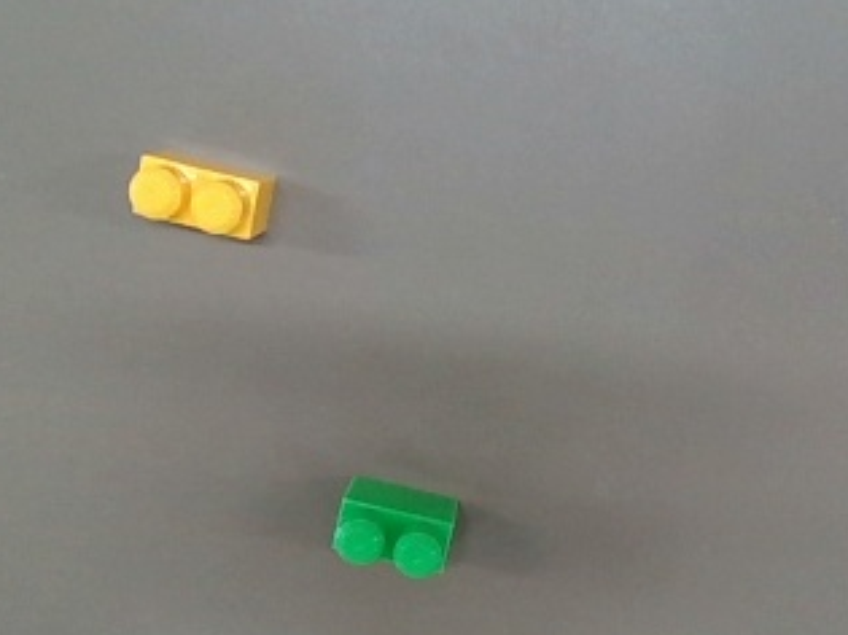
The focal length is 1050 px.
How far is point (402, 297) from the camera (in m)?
0.579
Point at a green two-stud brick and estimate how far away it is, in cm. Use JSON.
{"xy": [389, 520], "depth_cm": 56.5}
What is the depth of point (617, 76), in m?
0.552
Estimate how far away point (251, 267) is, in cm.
57.8
